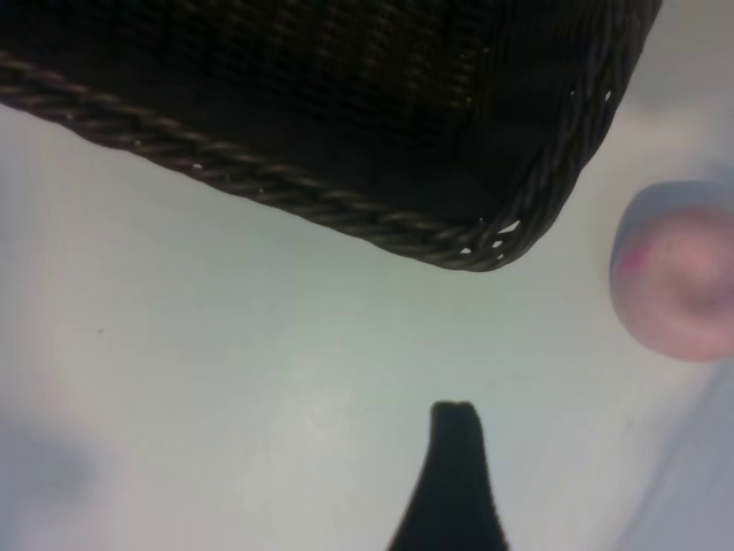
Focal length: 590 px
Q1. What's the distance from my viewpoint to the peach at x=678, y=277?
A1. approximately 19.9 cm

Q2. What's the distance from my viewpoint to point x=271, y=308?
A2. approximately 23.3 cm

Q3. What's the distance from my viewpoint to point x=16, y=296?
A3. approximately 24.0 cm

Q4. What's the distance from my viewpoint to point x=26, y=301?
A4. approximately 24.0 cm

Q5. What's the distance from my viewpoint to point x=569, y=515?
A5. approximately 22.8 cm

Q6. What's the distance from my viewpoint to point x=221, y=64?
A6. approximately 22.3 cm

